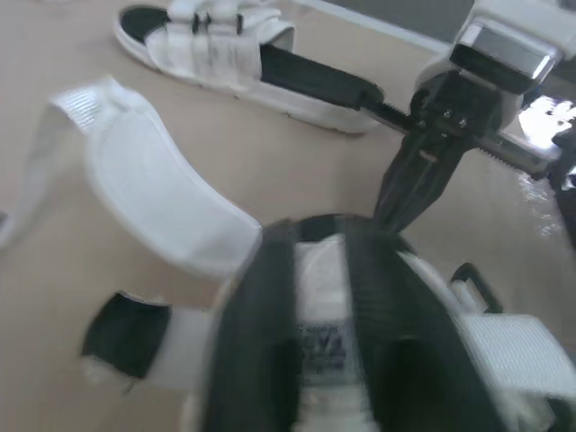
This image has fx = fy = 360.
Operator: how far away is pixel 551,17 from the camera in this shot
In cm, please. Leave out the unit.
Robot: 16.6
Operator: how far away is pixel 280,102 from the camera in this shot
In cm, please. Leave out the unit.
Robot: 33.1
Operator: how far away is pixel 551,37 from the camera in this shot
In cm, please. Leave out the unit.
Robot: 16.7
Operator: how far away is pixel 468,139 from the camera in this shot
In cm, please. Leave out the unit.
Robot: 21.0
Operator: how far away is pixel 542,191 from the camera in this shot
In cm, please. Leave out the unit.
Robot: 36.2
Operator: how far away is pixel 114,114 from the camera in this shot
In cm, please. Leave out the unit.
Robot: 14.7
